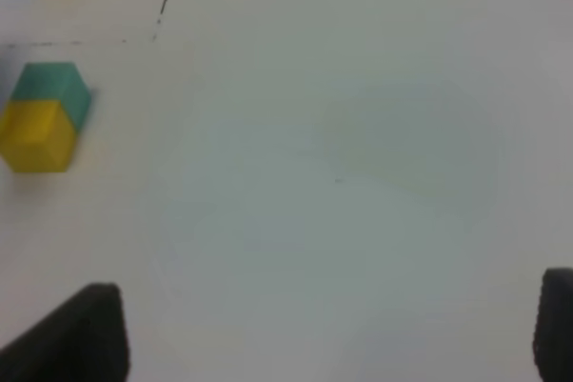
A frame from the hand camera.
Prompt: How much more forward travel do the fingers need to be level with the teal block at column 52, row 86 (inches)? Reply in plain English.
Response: Depth-wise, along the approach, the teal block at column 52, row 86 lies in front of the fingers by 10.4 inches.

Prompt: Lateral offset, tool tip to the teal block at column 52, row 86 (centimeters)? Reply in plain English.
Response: The left-right offset of the teal block at column 52, row 86 with respect to the end effector is 16.4 centimeters to the left.

